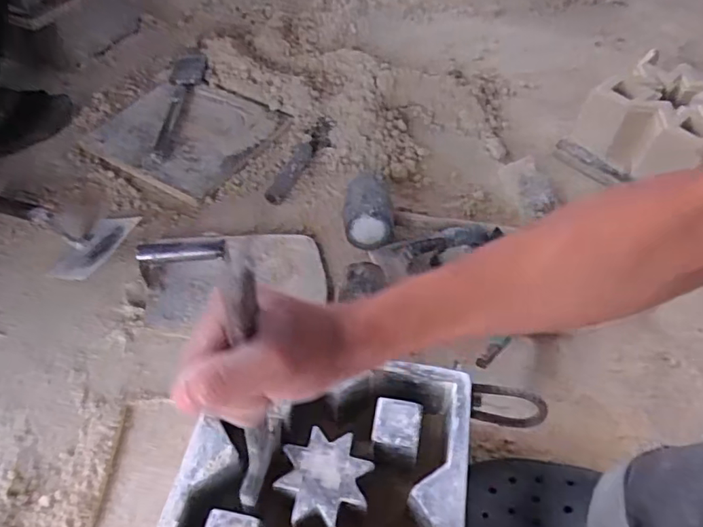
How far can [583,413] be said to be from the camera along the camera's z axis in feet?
2.01

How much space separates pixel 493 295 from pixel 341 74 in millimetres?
792

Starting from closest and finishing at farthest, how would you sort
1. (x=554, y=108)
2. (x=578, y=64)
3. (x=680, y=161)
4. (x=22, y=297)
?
(x=22, y=297), (x=680, y=161), (x=554, y=108), (x=578, y=64)

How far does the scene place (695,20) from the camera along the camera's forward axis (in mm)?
1306

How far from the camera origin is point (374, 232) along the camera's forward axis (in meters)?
0.70

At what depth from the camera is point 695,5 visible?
137.5 cm

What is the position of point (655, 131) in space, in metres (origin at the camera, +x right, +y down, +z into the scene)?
(0.488, -0.212, 0.839)

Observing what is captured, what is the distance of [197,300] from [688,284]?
0.53 metres

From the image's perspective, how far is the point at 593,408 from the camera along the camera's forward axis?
613 mm

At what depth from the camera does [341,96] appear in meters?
0.93

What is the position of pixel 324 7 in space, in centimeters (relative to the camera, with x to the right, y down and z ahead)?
(-6.0, -56.5, 115.2)

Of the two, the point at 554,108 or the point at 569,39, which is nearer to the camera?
the point at 554,108

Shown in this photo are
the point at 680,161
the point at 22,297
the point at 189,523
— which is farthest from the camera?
the point at 680,161

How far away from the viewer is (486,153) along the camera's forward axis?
0.91m

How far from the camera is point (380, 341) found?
0.970 feet

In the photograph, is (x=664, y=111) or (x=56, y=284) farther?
(x=664, y=111)

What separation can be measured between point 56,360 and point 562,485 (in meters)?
0.57

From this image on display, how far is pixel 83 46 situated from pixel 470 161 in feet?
2.45

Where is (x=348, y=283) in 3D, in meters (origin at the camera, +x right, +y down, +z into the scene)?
(-0.004, 0.024, 0.640)

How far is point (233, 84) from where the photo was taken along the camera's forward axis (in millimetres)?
935

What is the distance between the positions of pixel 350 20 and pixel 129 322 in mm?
816

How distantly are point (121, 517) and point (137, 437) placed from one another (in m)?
0.08

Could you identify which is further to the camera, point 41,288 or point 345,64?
point 345,64
